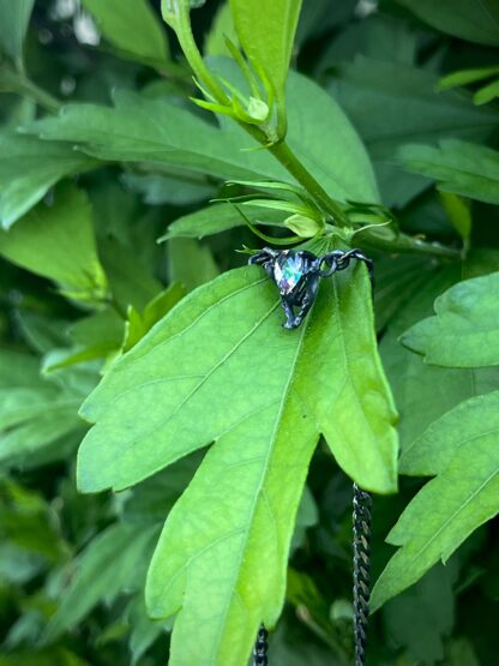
* **the large green leaf located at <217, 145> z-depth (meters):** 0.284
